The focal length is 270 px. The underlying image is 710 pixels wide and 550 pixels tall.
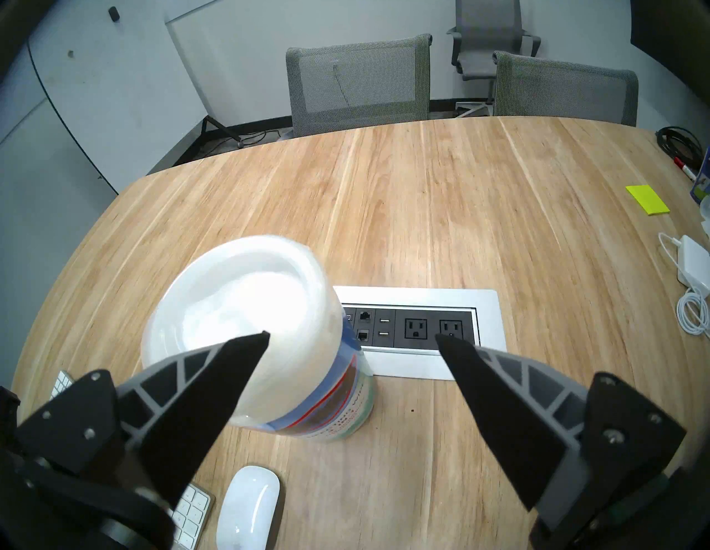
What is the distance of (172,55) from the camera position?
1.794 m

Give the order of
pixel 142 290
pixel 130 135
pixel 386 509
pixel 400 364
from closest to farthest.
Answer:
pixel 386 509
pixel 400 364
pixel 142 290
pixel 130 135

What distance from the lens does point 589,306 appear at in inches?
11.99

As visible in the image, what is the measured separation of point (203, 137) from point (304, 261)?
10.024ft

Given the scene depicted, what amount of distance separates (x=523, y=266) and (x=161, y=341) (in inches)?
16.23

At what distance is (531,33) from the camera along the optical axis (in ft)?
4.619

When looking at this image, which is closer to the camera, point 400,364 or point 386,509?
point 386,509

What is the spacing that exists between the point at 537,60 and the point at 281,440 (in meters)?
0.925

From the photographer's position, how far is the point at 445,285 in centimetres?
36.4

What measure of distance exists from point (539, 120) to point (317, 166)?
1.835ft

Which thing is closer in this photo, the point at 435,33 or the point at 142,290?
the point at 142,290

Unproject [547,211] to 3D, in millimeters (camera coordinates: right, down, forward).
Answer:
(324, -94, 410)

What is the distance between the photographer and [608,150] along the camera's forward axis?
484mm

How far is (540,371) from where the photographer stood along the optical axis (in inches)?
2.69

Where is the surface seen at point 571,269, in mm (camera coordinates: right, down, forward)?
(308, 3, 341)

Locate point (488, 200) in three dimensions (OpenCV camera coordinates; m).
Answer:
(0.236, -0.116, 0.445)

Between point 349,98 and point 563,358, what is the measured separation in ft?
2.760

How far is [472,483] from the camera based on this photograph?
226mm

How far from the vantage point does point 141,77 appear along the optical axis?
1.573m

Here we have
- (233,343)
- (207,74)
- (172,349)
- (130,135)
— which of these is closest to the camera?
(233,343)

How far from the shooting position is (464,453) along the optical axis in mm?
244

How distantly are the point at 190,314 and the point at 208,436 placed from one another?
8.3cm

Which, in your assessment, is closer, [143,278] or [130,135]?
[143,278]
